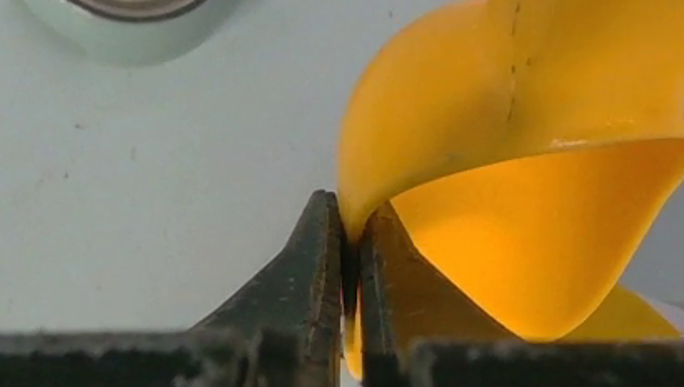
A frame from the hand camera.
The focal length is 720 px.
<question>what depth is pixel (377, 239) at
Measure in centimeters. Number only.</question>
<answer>11.3</answer>
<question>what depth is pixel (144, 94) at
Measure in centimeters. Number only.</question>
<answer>46.7</answer>
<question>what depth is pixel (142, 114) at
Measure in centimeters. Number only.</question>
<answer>46.7</answer>
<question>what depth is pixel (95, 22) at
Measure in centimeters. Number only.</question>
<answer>41.4</answer>
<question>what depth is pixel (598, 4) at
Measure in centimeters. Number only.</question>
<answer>9.6</answer>
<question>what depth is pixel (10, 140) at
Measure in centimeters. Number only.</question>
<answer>44.0</answer>
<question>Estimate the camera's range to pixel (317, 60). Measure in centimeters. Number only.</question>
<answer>50.8</answer>
